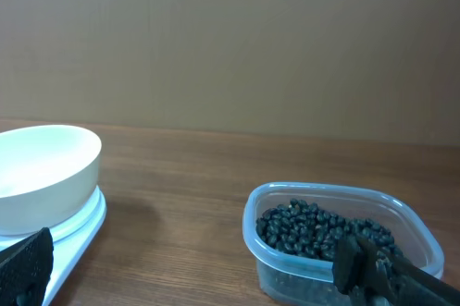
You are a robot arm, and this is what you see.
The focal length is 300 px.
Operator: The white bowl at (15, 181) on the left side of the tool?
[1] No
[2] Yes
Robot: 2
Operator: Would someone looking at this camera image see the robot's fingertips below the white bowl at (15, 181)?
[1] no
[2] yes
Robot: 2
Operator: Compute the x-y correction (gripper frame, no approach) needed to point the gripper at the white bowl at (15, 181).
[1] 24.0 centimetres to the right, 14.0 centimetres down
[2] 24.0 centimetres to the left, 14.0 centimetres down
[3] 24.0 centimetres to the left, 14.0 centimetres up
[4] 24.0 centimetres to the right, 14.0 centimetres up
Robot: 2
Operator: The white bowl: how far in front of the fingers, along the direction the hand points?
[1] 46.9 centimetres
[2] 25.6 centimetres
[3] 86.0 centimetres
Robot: 2
